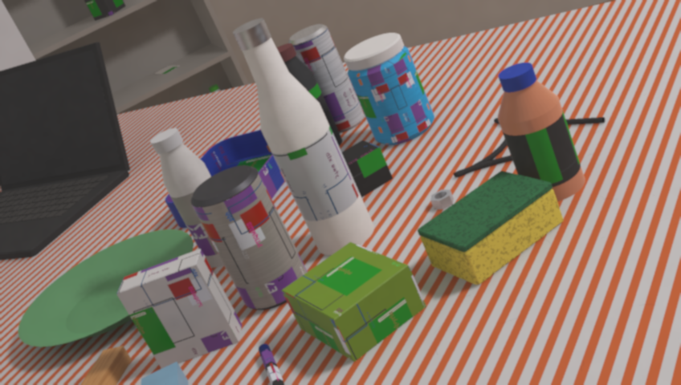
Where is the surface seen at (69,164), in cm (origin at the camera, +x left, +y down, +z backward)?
(42.9, -4.4, -141.8)

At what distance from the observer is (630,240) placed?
69.3 cm

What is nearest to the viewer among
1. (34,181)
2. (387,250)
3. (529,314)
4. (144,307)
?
(529,314)

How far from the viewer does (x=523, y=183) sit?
2.483ft

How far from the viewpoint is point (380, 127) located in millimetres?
1038

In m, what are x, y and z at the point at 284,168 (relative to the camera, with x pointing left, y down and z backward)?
(0.052, -0.023, -0.835)

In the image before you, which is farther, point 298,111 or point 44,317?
point 44,317

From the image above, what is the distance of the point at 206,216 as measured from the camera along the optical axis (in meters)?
0.785

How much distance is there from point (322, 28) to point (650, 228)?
21.36 inches

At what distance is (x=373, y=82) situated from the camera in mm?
1007

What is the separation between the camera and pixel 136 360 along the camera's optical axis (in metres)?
0.840

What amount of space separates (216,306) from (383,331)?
159 mm

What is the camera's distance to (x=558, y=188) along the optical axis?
2.566ft

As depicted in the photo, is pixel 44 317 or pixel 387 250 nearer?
pixel 387 250

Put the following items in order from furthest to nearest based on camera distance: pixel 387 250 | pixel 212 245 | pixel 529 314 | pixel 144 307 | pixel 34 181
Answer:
pixel 34 181
pixel 212 245
pixel 387 250
pixel 144 307
pixel 529 314

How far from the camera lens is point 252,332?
2.623ft

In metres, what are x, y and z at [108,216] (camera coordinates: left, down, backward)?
(0.320, 0.033, -1.233)

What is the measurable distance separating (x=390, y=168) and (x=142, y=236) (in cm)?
30.2

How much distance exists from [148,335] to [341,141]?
0.421 meters

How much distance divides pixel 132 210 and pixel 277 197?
10.46 inches

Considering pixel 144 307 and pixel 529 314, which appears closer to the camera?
pixel 529 314

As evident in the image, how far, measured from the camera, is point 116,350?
0.833m

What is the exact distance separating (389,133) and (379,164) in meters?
0.090
